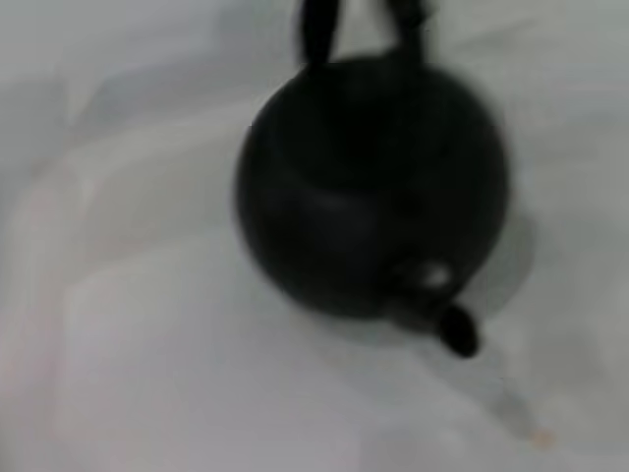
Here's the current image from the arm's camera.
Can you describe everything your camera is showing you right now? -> I see a round, dark teapot with a short spout pointing toward the lower right and a dark handle rising out of the top of the view. It is against a pale, whitish-grey background with soft shadows, and there's a small orange-tan spot near the bottom right. The picture is quite blurry.
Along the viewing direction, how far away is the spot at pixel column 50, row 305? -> 31.7 cm.
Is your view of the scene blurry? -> Yes, the image is noticeably blurry.
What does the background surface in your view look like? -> Pale whitish-grey, with soft shadows
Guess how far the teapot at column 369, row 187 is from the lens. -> 23.4 cm.
